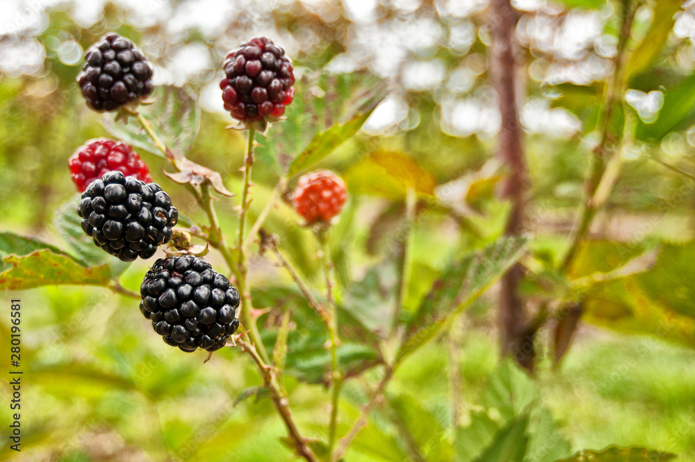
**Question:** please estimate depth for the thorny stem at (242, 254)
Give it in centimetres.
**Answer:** The depth is 12.5 centimetres.

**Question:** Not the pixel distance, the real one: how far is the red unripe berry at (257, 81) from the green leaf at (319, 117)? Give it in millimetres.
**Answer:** 30 millimetres or so.

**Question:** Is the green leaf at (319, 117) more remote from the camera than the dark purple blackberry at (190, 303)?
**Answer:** yep

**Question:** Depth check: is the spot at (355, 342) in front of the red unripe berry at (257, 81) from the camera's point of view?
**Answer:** nope

